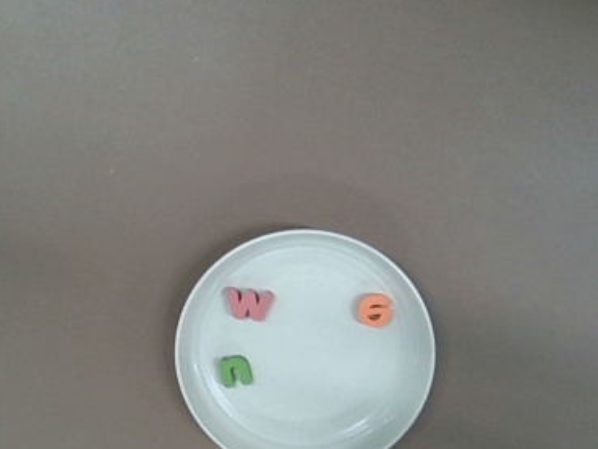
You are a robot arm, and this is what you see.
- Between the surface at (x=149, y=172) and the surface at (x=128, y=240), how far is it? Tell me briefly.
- I get 2.2 inches.
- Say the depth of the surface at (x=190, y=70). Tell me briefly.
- Roughly 18.5 inches from the viewpoint.
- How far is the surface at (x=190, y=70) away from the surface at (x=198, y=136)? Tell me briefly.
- roughly 1.9 inches
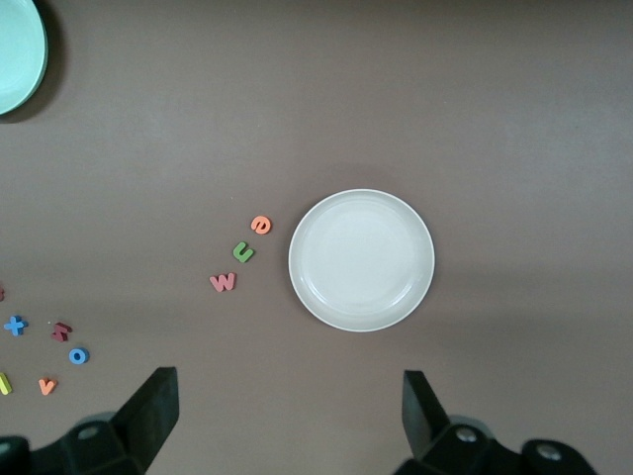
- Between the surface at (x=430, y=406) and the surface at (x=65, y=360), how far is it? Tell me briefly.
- I get 25.4 inches.
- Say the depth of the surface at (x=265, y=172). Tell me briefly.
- Roughly 21.0 inches from the viewpoint.
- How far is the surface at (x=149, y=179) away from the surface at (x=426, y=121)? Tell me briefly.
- roughly 15.5 inches
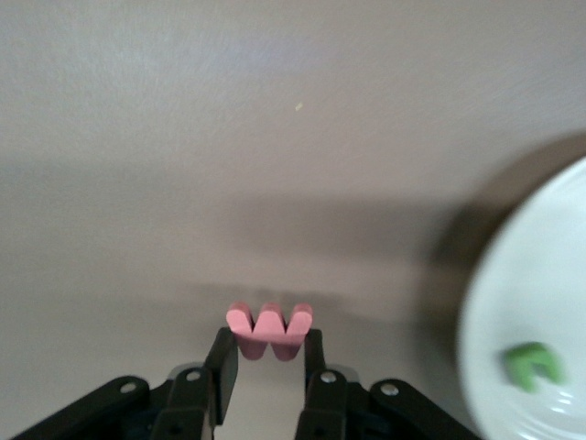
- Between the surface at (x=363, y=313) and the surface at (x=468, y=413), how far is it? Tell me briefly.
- I get 3.6 inches.
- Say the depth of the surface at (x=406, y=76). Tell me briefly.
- Roughly 6.6 inches from the viewpoint.
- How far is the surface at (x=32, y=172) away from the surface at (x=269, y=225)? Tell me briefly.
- roughly 5.0 inches
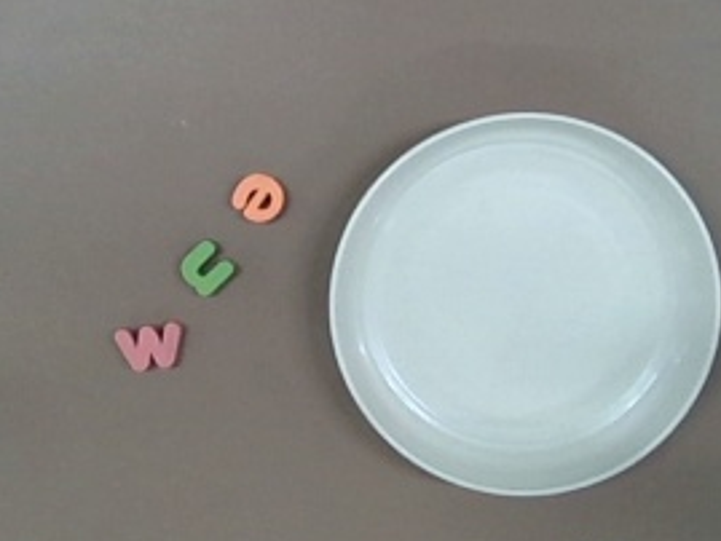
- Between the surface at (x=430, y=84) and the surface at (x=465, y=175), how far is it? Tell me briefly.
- I get 2.0 inches.
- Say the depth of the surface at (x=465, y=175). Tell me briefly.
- Roughly 21.1 inches from the viewpoint.
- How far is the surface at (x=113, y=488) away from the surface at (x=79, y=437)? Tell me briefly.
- roughly 1.4 inches
